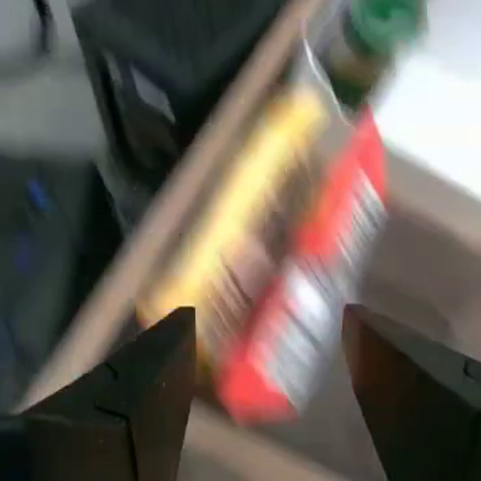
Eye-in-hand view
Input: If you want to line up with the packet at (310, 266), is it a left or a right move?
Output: Right.
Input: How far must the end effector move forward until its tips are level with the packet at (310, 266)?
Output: 5.3 cm.
